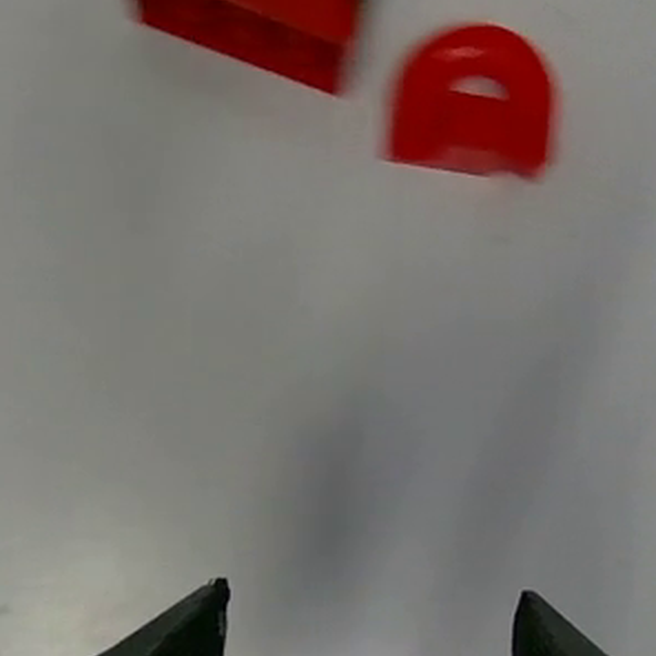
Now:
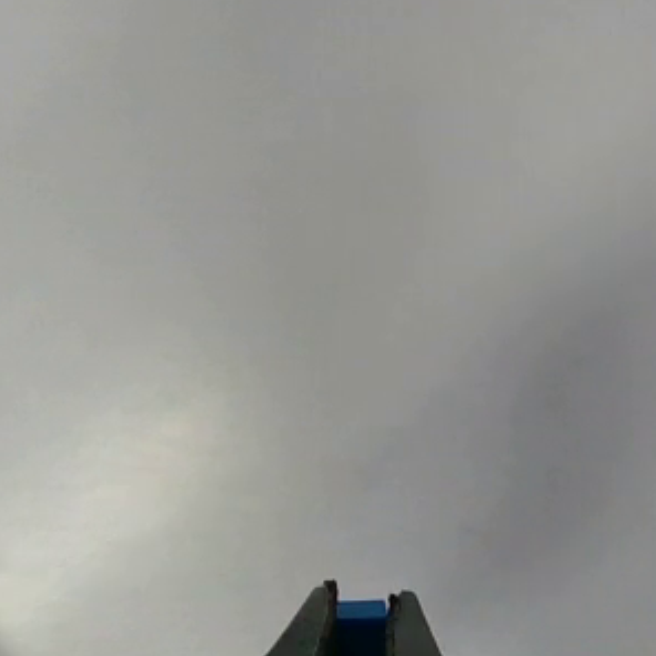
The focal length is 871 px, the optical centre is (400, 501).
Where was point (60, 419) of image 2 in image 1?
out of view
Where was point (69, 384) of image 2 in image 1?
out of view
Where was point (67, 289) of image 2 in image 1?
out of view
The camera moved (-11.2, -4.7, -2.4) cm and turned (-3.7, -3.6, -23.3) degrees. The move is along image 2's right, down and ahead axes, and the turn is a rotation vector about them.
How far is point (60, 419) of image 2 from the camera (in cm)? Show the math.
Match in image 1: out of view, so can't triangulate
Estimated depth: about 25.9 cm
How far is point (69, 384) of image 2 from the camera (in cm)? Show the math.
Match in image 1: out of view, so can't triangulate
Estimated depth: about 25.8 cm
